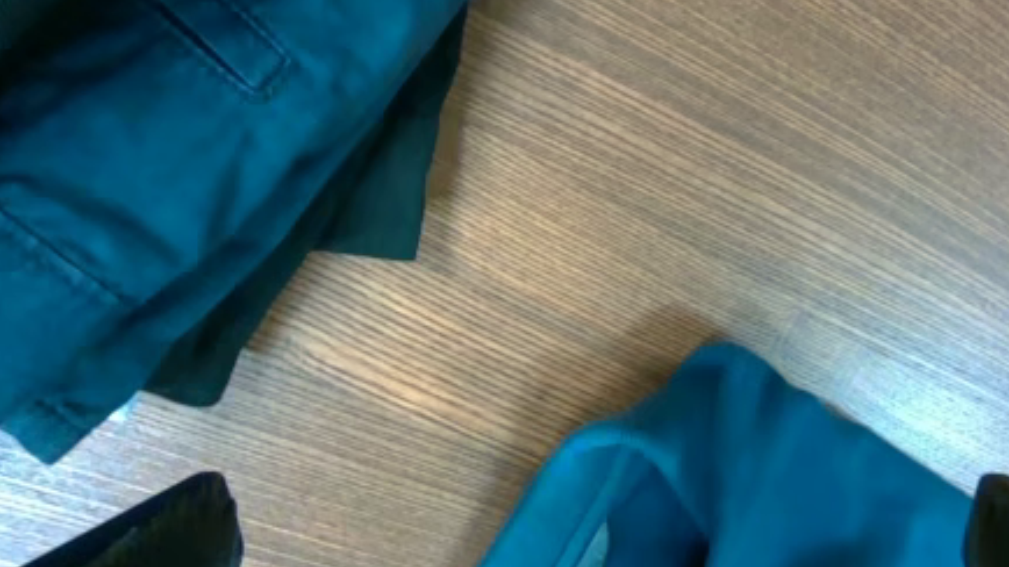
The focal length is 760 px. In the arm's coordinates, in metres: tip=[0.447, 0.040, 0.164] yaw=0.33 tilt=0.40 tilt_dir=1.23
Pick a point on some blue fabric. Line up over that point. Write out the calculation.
Blue fabric: pixel (196, 101)
Where the gripper would land: (478, 268)
Gap right in the image: about -0.068 m
Gap up in the image: about 0.054 m
Image right, in the arm's axes = (cos(yaw), sin(yaw)) = (cos(0.33), sin(0.33)) = (0.946, 0.324)
Image up, in the arm's axes = (-sin(yaw), cos(yaw)) = (-0.324, 0.946)
Move = gap right * image right + gap up * image up = -0.068 * (0.946, 0.324) + 0.054 * (-0.324, 0.946) = (-0.082, 0.029) m
Target = tip + move = (0.447, 0.040) + (-0.082, 0.029) = (0.365, 0.069) m
Distance to move = sqrt((-0.082)^2 + 0.029^2) = 0.087 m
Lined up already (within 0.02 m)? 0.087 >= 0.02, so no
